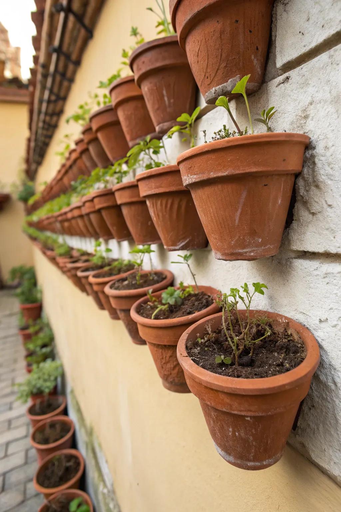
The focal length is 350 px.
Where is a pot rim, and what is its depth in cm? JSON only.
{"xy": [252, 383], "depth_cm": 35.8}
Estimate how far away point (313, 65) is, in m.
0.387
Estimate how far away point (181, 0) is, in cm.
41.8
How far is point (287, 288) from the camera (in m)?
0.459
